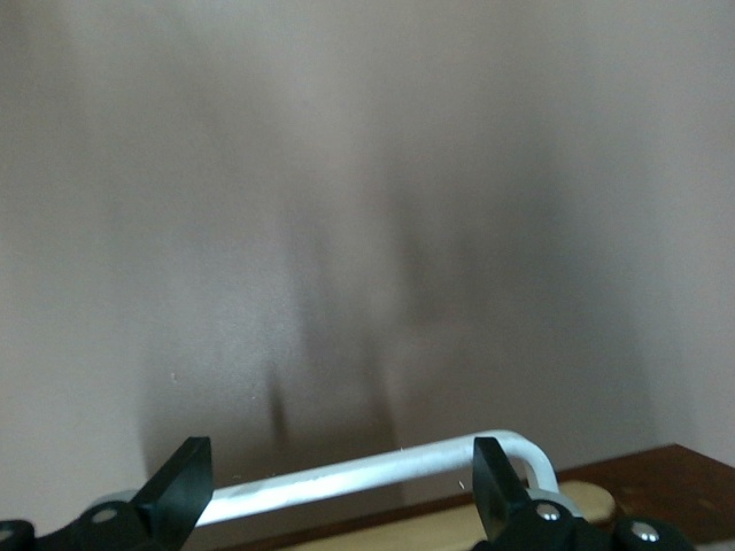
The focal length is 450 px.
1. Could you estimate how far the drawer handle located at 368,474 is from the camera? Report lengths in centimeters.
17.9 cm
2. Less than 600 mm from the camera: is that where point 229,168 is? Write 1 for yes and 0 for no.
1
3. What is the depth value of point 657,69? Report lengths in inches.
12.9 in
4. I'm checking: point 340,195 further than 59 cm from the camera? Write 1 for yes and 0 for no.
0
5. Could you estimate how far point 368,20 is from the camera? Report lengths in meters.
0.316 m
